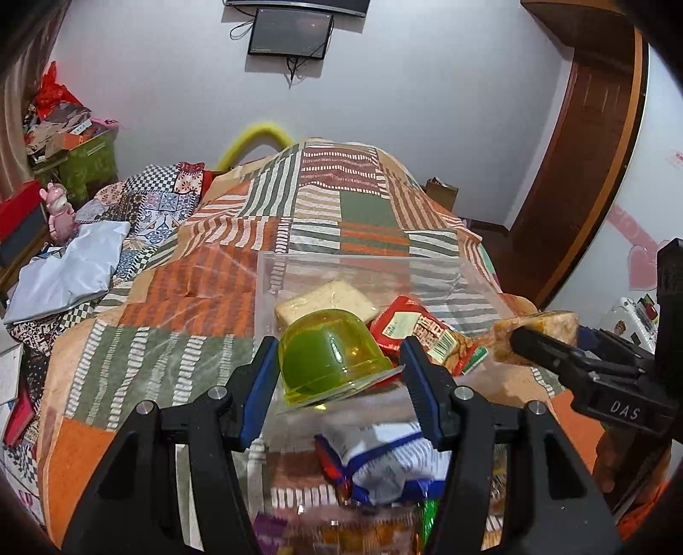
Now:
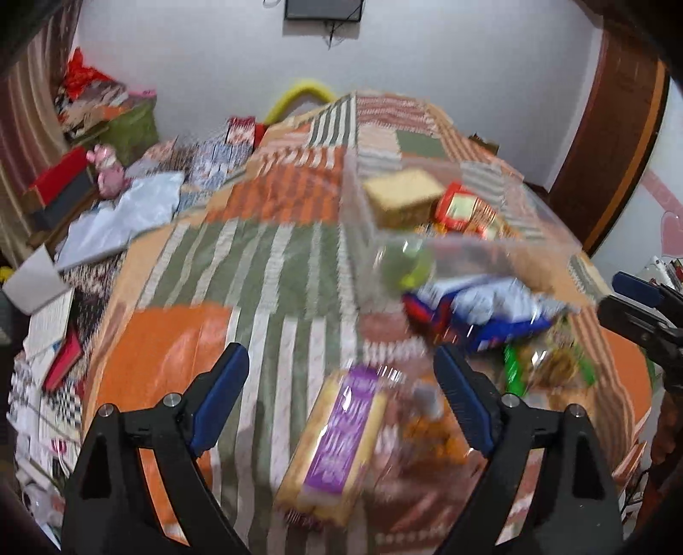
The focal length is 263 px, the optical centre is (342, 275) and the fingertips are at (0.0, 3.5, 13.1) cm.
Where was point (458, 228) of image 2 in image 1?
[395, 347]
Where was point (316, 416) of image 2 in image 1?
out of view
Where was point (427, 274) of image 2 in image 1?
[339, 424]
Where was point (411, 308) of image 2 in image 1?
[321, 455]
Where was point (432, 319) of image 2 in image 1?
[340, 478]
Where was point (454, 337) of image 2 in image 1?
[357, 505]
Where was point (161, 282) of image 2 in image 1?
[84, 390]
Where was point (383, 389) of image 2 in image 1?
[289, 539]
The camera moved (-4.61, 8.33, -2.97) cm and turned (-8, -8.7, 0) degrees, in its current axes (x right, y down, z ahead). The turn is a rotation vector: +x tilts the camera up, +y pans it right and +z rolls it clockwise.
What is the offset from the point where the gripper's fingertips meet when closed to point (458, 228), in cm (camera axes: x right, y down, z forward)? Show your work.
In image 1: (395, 347)
Lens distortion: too large to triangulate
Depth by eye ≈ 26.3 cm
Right of the camera ≈ 12.6 cm
Down from the camera ≈ -5.2 cm
From the fingertips = (right, down, depth) - fingertips = (12.6, -5.2, 26.3) - (0.0, 3.5, 13.1) = (12.6, -8.7, 13.2) cm
Is that point where the fingertips would close? no
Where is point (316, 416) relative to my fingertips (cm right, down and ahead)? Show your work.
In image 1: out of view, so can't triangulate
Depth by eye ≈ 13.9 cm
Right of the camera ≈ -1.5 cm
Down from the camera ≈ 8.3 cm
From the fingertips = (right, down, depth) - fingertips = (-1.5, 8.3, 13.9) - (0.0, 3.5, 13.1) = (-1.5, 4.8, 0.8) cm
Is that point where the fingertips would close? no
